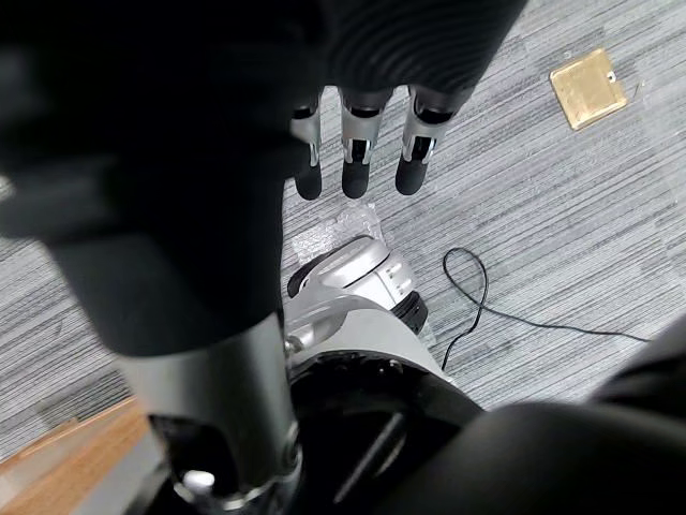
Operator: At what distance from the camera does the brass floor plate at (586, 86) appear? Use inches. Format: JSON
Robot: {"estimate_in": 23.7}
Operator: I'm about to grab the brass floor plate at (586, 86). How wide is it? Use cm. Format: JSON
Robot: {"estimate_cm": 11.5}
